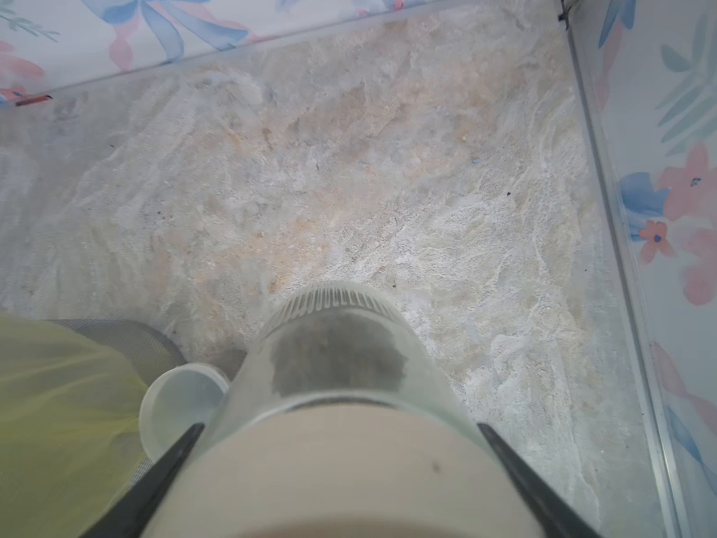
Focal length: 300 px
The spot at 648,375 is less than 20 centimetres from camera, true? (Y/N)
N
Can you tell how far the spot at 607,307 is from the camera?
0.337 metres
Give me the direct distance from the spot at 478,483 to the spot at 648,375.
0.432 metres
